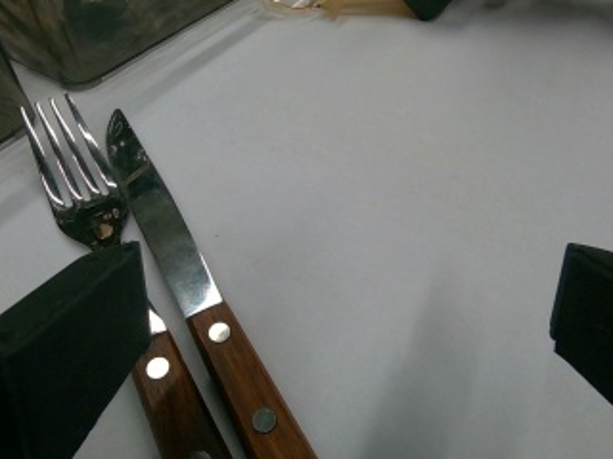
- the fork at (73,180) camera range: 156mm.
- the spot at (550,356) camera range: 134mm.
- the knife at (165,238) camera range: 143mm.
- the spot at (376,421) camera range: 117mm.
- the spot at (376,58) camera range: 240mm.
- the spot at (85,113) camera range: 186mm.
